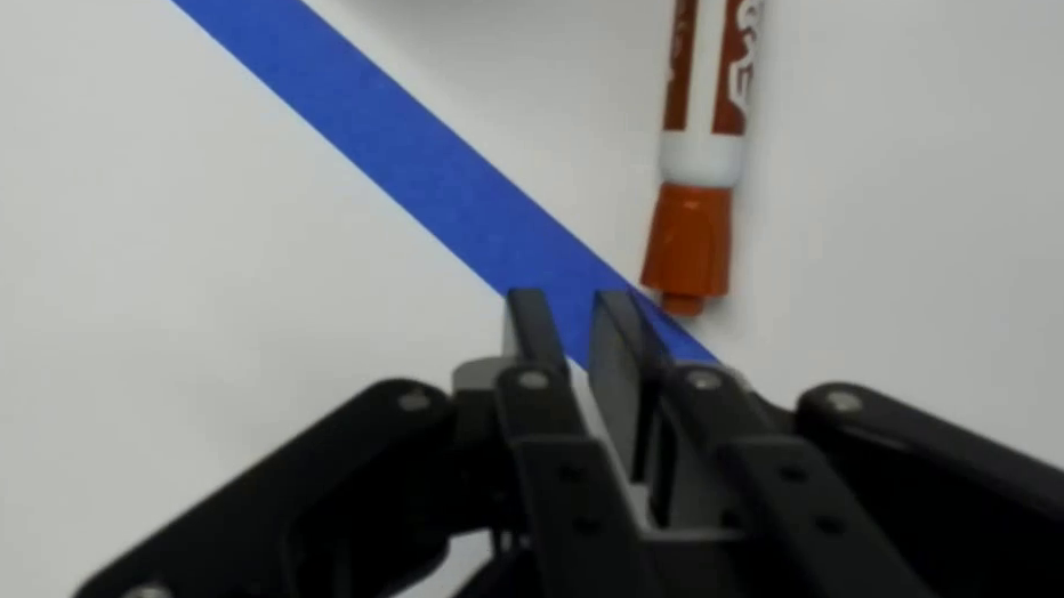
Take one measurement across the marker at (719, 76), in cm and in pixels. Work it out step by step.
True size ~ 1.7 cm
Opposite edges: (670, 70), (752, 80)
Apparent size = sqrt((752 - 670)**2 + (80 - 70)**2) = 83 px
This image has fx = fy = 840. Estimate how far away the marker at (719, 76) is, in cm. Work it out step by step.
Distance from the camera = focal length * true size / apparent size = 840 * 1.7 / 83 = 17.2 cm
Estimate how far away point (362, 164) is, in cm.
22.1
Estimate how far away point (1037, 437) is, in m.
0.176
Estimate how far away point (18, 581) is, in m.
0.281
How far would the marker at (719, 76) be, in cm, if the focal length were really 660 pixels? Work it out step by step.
Distance from the camera = focal length * true size / apparent size = 660 * 1.7 / 83 = 13.5 cm
